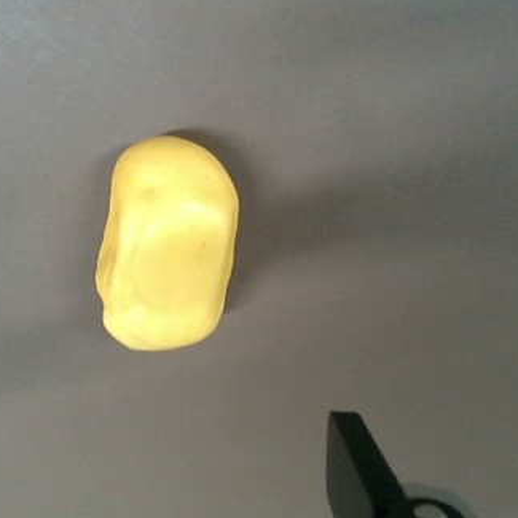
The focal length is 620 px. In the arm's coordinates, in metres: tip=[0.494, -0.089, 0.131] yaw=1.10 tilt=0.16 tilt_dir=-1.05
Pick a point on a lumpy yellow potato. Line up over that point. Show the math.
Lumpy yellow potato: pixel (164, 268)
Where the gripper would land: (183, 303)
Error right in the picture ≈ -0.008 m
Error up in the picture ≈ 0.017 m
Picture right, in the arm's axes = (cos(yaw), sin(yaw)) = (cos(1.10), sin(1.10)) = (0.454, 0.891)
Picture up, in the arm's axes = (-sin(yaw), cos(yaw)) = (-0.891, 0.454)
Move = error right × picture right + error up × picture up = -0.008 × (0.454, 0.891) + 0.017 × (-0.891, 0.454) = (-0.019, 0.001) m
New position = tip + move = (0.494, -0.089) + (-0.019, 0.001) = (0.475, -0.088) m
Distance to move = √((-0.019)² + 0.001²) = 0.019 m
Lined up already (within 0.02 m)? 0.019 < 0.02, so yes
